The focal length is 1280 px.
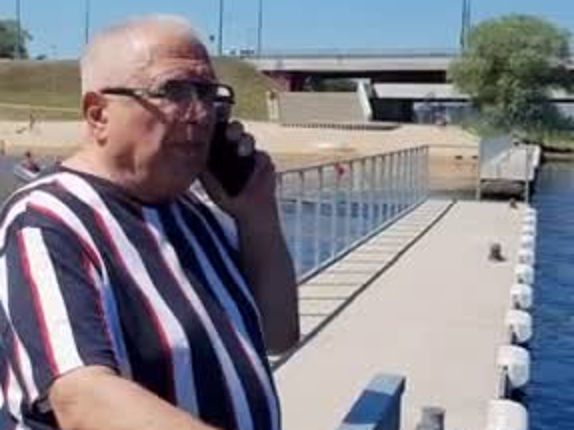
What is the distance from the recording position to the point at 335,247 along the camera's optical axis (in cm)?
1353

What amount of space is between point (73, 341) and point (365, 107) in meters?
77.5

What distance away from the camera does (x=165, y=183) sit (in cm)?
204

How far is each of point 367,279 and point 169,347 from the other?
10.4 meters

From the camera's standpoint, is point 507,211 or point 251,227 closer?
point 251,227

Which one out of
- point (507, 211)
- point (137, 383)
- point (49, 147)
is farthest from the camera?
point (49, 147)

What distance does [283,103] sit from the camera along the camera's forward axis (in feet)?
257

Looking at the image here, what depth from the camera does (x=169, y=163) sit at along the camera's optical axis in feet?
6.68

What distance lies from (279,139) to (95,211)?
58.0 metres

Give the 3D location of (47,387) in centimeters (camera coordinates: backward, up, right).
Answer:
(-179, -24, -34)

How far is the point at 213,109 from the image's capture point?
6.76 ft

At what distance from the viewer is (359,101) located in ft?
264

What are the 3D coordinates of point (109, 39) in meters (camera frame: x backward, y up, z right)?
(-2.07, 0.29, -0.29)

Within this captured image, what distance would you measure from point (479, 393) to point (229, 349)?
573 cm

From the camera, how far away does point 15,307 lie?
1.84m

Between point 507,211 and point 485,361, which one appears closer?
point 485,361

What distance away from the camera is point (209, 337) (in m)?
1.93

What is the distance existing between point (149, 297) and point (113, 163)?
254mm

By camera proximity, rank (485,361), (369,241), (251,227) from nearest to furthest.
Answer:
(251,227)
(485,361)
(369,241)

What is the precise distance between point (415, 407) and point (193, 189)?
481cm

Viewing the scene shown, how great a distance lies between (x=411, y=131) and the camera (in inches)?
2601

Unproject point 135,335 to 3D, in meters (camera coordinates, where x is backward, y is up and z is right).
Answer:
(-1.86, -0.17, -0.22)

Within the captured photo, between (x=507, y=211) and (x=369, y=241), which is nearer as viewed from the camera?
(x=369, y=241)
